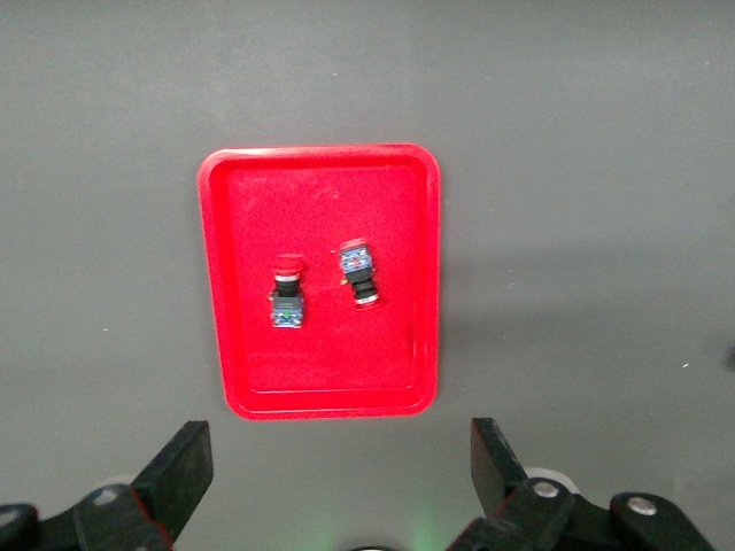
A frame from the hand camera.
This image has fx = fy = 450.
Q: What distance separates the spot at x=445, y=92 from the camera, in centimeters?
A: around 48.9 centimeters
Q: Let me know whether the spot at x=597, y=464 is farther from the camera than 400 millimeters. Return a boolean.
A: true
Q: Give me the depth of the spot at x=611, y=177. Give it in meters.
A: around 0.519 meters
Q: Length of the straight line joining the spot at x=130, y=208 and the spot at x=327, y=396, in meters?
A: around 0.330 meters
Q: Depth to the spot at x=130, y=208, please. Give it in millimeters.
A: around 515 millimeters
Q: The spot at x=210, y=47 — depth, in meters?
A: around 0.471 meters
